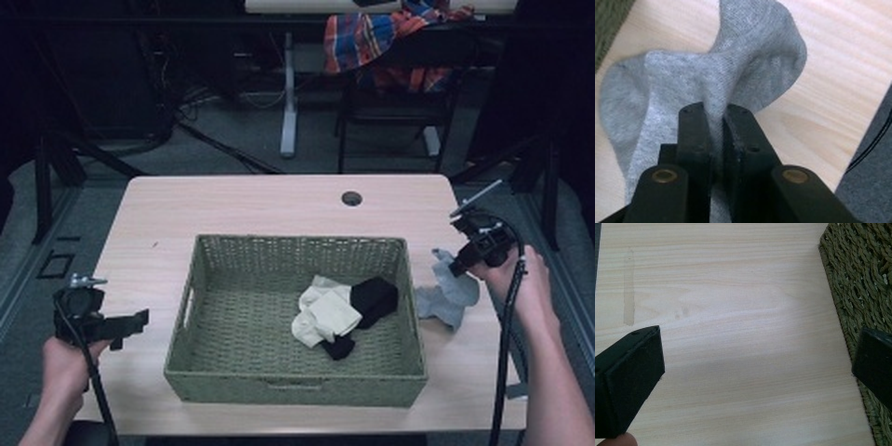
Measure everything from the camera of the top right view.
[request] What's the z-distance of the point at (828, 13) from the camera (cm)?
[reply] 22.2cm
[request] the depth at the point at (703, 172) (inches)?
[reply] 3.0in
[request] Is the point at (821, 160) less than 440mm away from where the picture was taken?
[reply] yes
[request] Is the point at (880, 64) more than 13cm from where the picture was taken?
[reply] yes
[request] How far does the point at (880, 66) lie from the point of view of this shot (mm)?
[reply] 230mm
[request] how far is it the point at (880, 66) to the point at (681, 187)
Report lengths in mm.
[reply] 202mm
